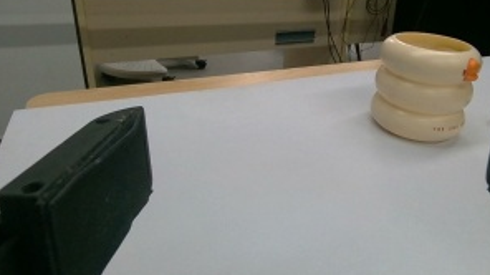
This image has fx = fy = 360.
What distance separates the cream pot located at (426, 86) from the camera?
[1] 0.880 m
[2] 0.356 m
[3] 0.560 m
2

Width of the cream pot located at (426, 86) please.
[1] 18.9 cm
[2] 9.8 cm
2

